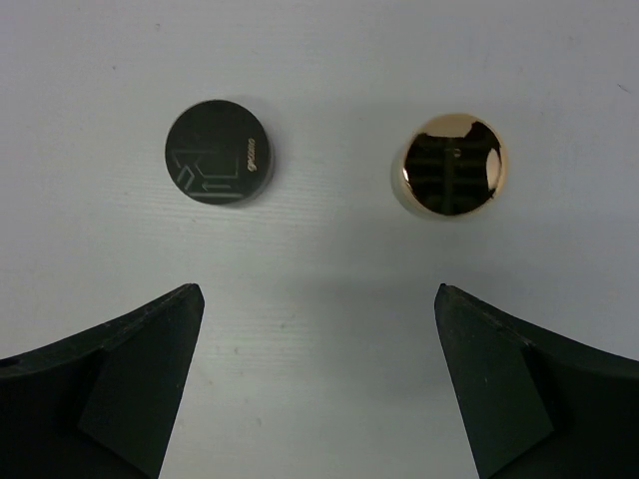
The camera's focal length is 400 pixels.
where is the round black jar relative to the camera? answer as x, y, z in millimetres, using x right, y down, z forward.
[-56, -49, 229]
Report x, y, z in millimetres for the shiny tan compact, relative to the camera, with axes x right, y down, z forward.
[70, -38, 205]
